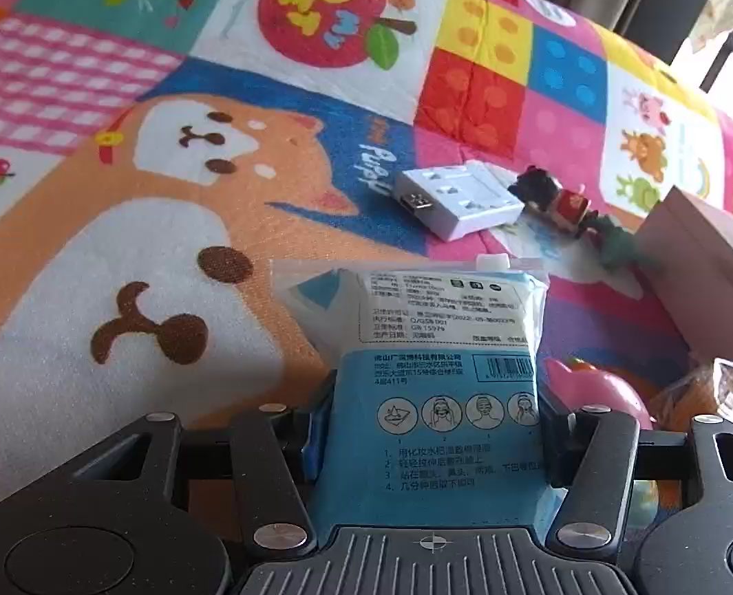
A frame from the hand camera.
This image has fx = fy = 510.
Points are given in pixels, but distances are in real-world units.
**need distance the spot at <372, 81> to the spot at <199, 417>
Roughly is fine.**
34 cm

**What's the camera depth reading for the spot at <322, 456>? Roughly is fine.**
11 cm

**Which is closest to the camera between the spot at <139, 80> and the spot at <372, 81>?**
the spot at <139, 80>

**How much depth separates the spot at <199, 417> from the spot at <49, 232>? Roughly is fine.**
3 cm

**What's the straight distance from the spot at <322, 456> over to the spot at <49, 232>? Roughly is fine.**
15 cm

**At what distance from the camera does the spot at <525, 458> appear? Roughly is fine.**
11 cm

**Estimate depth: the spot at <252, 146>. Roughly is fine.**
28 cm

